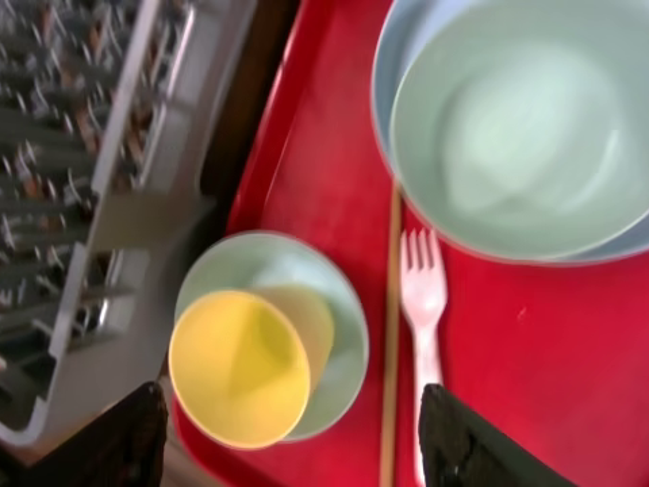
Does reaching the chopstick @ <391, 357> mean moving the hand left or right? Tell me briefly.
The chopstick @ <391, 357> lies to the gripper's right.

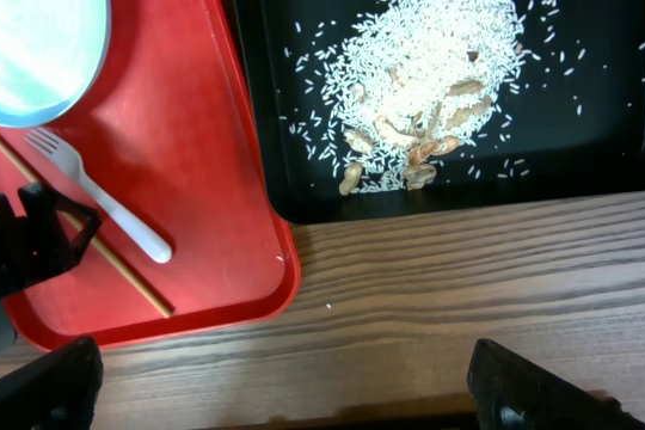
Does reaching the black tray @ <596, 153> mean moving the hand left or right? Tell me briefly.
The black tray @ <596, 153> lies to the gripper's right.

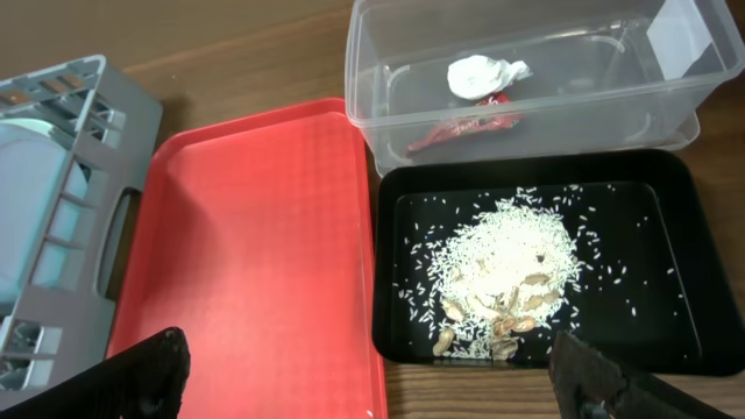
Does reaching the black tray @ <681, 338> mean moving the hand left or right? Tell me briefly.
The black tray @ <681, 338> lies to the gripper's right.

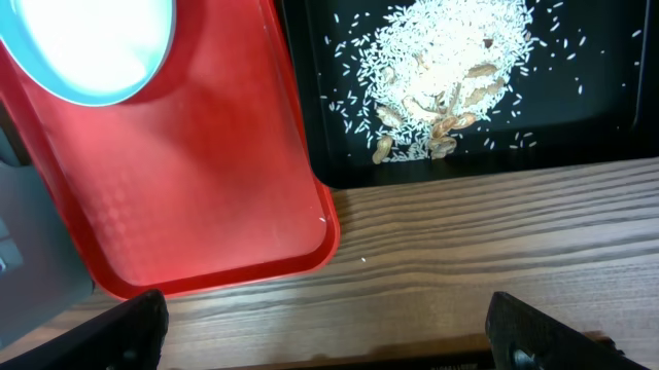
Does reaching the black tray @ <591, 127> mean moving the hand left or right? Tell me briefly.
The black tray @ <591, 127> lies to the gripper's right.

